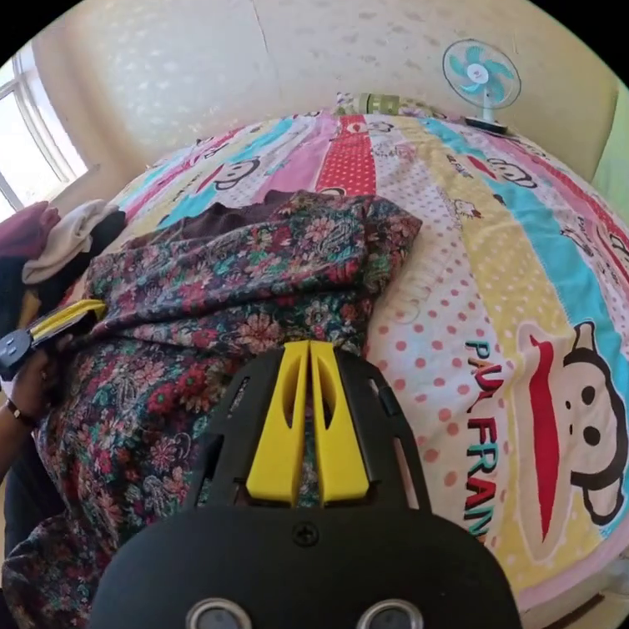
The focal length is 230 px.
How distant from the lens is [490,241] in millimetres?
263

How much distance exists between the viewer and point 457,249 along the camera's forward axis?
25.6 cm

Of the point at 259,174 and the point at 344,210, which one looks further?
the point at 259,174

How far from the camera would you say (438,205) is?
322 mm

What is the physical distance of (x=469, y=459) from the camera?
0.366ft

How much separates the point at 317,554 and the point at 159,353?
0.227 metres

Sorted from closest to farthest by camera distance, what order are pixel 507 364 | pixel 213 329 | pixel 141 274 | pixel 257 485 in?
pixel 257 485
pixel 507 364
pixel 213 329
pixel 141 274

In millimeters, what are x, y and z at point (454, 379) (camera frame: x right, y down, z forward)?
(103, 44, 150)

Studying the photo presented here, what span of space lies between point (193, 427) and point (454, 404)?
19.6 cm

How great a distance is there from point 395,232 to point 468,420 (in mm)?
200

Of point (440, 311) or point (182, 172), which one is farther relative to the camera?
point (182, 172)

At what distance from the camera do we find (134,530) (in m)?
0.098

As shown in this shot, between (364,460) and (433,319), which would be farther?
(433,319)

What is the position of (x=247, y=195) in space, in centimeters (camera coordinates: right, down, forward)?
(-13.4, -24.9, 44.8)

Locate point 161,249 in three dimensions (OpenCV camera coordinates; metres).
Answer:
(-0.228, -0.106, 0.307)

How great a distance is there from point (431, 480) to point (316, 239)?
239mm

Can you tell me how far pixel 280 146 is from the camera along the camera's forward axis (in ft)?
2.232

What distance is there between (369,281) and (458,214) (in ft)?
0.765

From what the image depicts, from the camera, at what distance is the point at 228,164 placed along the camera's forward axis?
0.626m

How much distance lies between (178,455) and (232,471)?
0.440 ft

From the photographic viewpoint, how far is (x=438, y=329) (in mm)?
184

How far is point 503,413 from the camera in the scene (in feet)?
0.415

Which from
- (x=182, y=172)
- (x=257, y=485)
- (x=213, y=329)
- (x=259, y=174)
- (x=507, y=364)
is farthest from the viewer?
(x=182, y=172)
